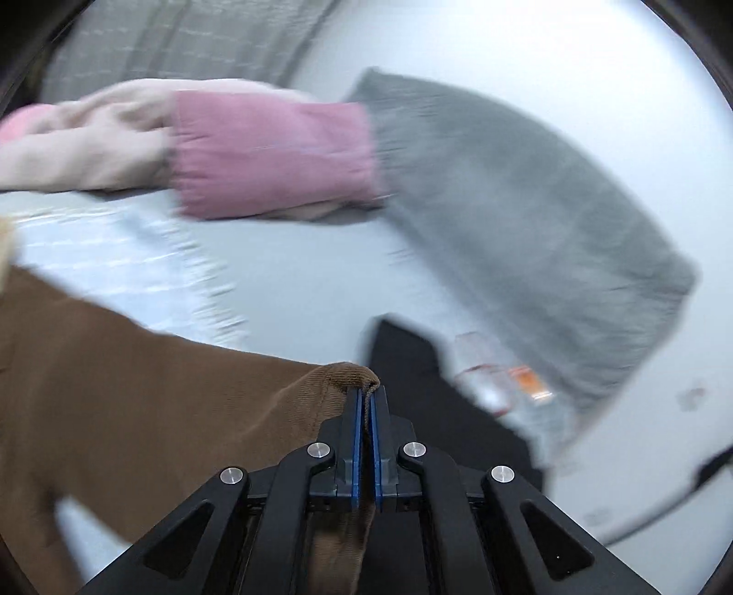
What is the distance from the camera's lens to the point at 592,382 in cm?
67.6

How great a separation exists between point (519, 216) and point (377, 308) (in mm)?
619

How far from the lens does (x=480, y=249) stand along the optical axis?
0.871 meters

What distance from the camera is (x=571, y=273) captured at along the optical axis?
2.345 feet

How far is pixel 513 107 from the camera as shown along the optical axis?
29.31 inches

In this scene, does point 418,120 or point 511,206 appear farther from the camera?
point 418,120

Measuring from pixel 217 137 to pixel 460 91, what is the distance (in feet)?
3.245

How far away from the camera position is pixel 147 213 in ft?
1.297

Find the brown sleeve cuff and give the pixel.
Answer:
(339,380)

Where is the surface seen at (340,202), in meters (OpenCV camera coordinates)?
(-0.084, -0.339, 0.779)

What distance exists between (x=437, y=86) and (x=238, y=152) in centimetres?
97.7

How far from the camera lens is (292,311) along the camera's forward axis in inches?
17.17

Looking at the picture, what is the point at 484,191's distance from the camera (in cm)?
85.3

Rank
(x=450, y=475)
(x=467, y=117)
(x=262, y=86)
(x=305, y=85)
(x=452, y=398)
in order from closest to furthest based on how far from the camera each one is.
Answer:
(x=450, y=475) < (x=452, y=398) < (x=262, y=86) < (x=467, y=117) < (x=305, y=85)

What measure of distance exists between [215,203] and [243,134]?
0.179 meters

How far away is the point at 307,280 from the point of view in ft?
1.692

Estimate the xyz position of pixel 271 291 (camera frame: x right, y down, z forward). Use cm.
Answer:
(-15.9, -4.4, 44.3)

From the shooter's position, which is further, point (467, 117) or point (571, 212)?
point (467, 117)
